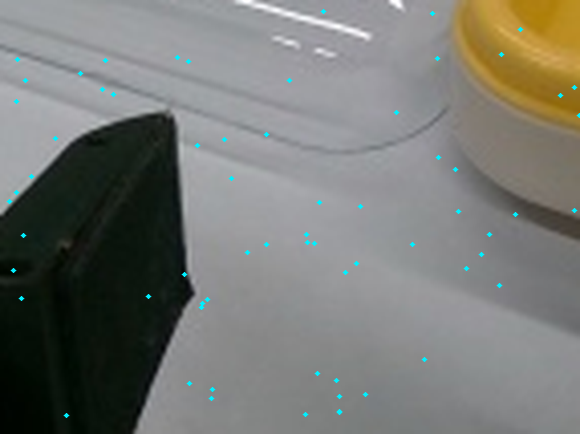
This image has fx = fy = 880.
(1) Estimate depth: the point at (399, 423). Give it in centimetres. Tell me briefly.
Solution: Estimated at 13 centimeters.
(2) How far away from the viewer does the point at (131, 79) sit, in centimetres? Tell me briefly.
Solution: About 18 centimeters.
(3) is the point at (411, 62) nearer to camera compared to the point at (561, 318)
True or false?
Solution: False
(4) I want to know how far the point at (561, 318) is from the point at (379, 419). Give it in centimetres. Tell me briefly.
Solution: The distance is about 3 centimeters.
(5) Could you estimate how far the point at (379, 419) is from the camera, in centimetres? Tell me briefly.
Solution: The depth is 13 centimeters.
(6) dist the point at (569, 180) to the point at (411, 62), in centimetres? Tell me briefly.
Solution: I get 5 centimeters.
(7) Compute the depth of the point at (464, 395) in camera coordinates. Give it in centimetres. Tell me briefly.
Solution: 13 centimeters from the camera.
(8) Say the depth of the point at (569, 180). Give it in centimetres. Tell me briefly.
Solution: 13 centimeters.
